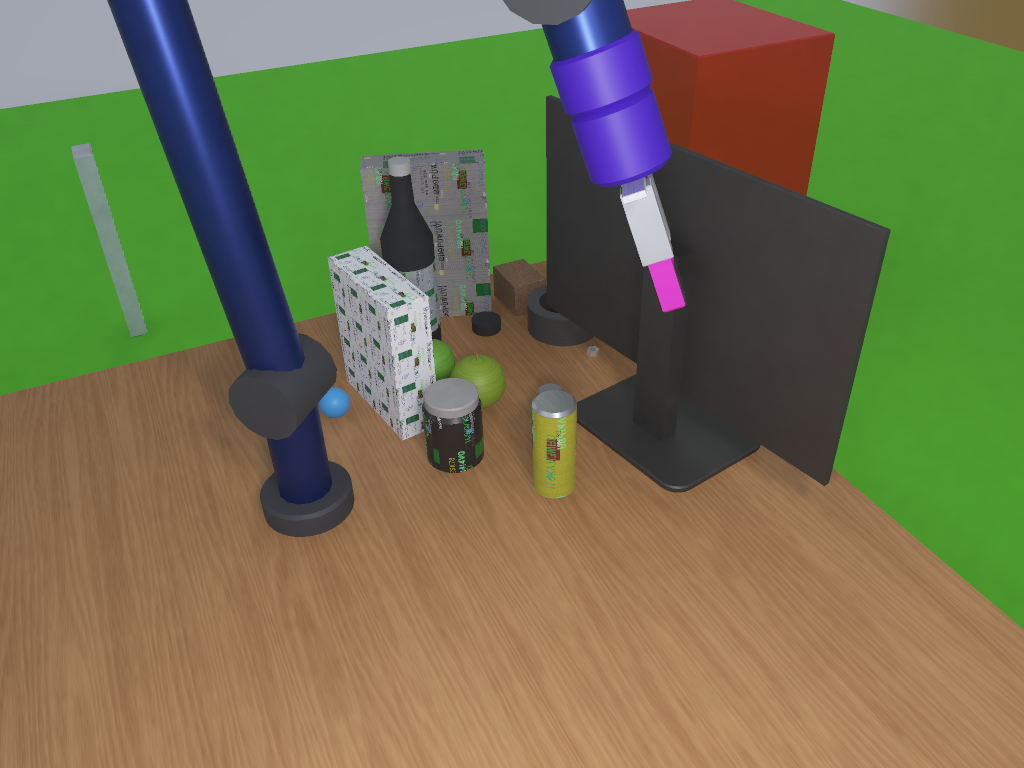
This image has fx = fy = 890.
Measured in 3D, the distance from the box located at [516, 284] to the can located at [554, 443] is 1.5 feet.
Measured in 3D, the distance from the ball located at [334, 403] to the point at [541, 483] is 1.1 feet.
Measured in 3D, the distance from the point at [376, 219] to the point at [523, 431] is 1.3 feet.
Measured in 3D, the distance from the point at [463, 384] to the point at [550, 427] is 0.5 feet.
Measured in 3D, the distance from the point at [790, 137] to the point at [85, 223] is 8.9 feet.
The picture puts the point at [541, 483] at a depth of 3.6 feet.
Depth-wise, the box located at [516, 284] exceeds the can located at [554, 443] by 1.3 feet.
The camera is separated from the point at [85, 223] by 11.8 feet.
